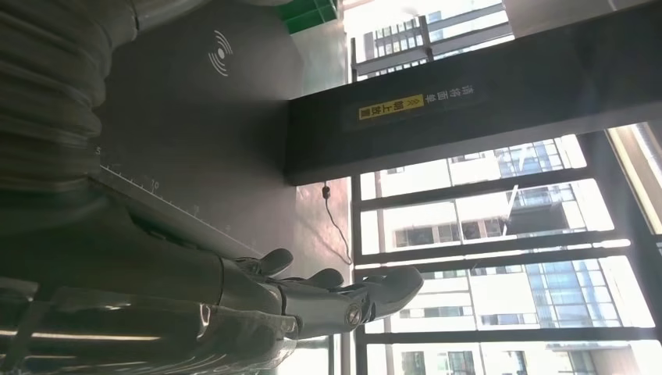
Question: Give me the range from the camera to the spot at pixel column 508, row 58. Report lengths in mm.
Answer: 432

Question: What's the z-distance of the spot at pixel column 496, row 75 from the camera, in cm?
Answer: 42.8

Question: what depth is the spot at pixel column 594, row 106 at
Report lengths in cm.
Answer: 37.3

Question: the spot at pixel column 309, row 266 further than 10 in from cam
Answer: yes

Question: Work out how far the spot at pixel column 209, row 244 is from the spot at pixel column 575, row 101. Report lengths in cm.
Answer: 42.9

